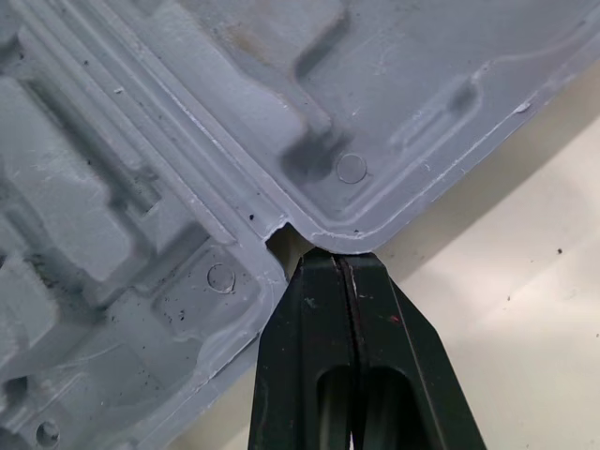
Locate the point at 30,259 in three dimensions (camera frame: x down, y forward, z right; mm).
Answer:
(10, 105, -80)

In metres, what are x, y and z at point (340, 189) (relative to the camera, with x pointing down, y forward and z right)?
(-0.010, 0.098, 0.010)

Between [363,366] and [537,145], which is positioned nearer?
[363,366]

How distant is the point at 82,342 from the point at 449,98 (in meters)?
0.124

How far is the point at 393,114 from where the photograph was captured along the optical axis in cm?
9.9

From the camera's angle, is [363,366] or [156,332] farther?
[156,332]

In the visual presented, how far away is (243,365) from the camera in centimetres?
8.5

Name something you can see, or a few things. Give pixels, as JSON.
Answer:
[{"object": "hinge notch", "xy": [282, 235]}]

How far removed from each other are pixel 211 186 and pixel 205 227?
0.41 inches

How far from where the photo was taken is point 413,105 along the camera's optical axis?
0.098 meters

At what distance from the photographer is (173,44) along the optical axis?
0.095 m

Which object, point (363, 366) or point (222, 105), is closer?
point (363, 366)

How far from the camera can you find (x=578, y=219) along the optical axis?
0.313 ft

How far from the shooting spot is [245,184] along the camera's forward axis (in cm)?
9.0

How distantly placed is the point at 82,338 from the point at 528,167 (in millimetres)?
134

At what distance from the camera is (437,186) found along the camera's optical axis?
0.279 feet

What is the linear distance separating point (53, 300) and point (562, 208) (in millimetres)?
141

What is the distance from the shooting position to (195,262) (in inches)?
3.95
